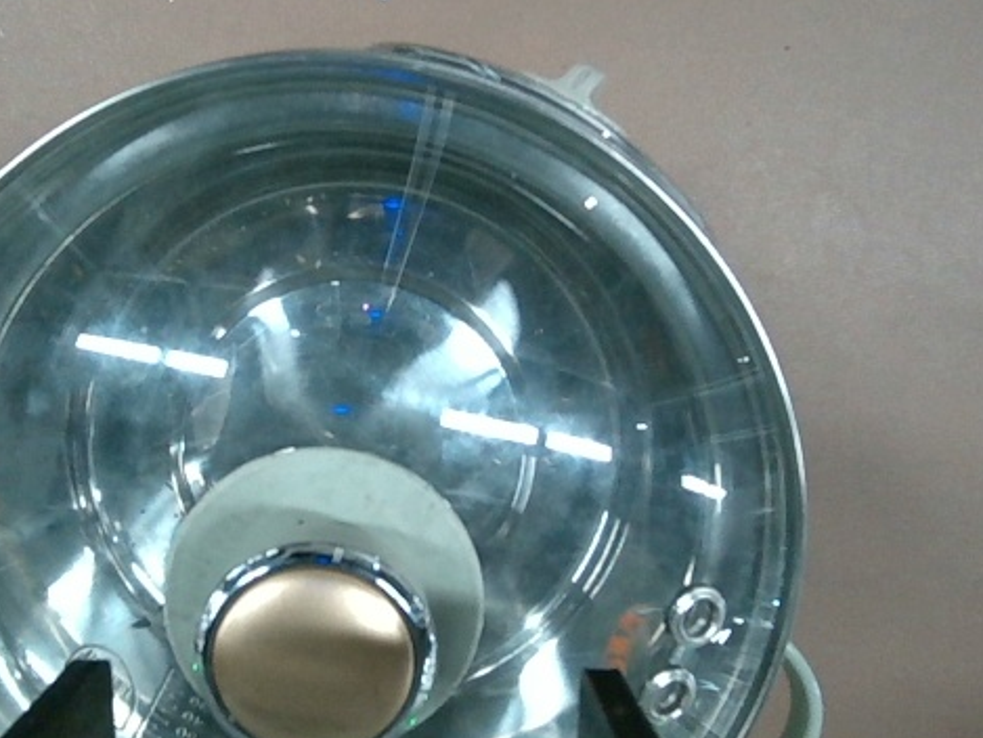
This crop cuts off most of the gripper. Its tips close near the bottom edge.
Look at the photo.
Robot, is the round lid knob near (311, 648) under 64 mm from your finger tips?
Yep
